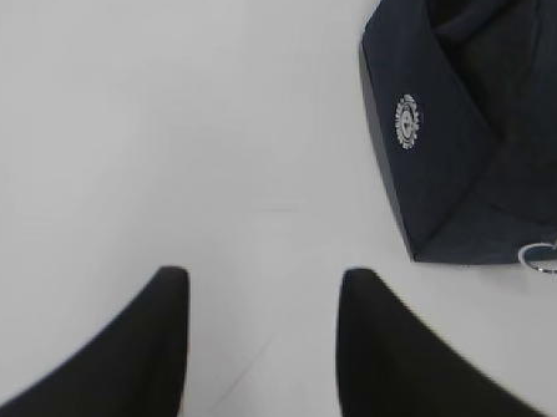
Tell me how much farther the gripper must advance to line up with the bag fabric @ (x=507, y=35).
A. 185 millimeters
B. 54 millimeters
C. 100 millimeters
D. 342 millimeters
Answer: A
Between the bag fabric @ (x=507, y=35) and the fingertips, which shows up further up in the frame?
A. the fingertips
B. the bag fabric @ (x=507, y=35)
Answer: B
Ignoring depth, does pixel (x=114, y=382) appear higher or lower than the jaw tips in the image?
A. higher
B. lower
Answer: B
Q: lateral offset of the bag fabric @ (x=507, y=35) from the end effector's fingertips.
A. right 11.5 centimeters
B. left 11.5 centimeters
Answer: A
